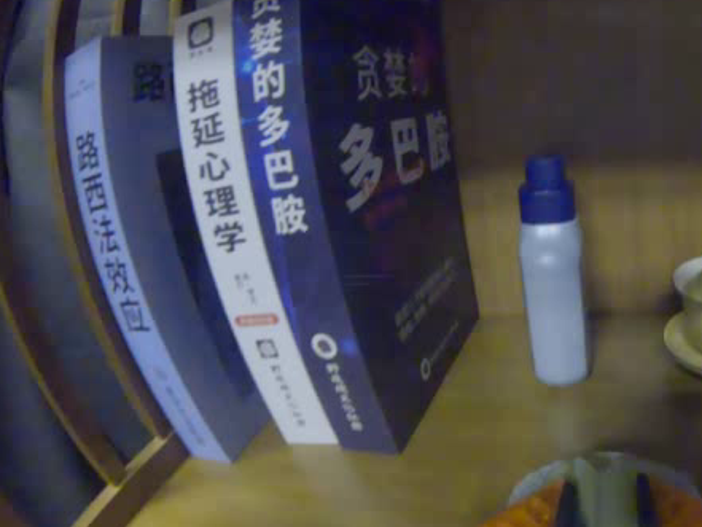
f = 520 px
Input: Locate the wooden countertop and estimate the distance from the camera (centimeters). Answer in JSON.
Output: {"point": [296, 524], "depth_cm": 22}
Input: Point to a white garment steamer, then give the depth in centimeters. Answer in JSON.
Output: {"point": null, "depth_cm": null}
Input: Can the camera see the blue cap right now? Answer in JSON.
Output: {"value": true}
Input: In this picture, how far from the camera is the spot at pixel 253,327 in centimeters? Answer in JSON.
Output: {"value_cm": 25}
Input: i need the depth for the spot at pixel 315,347
(Unit: centimeters) Answer in JSON.
Output: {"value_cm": 24}
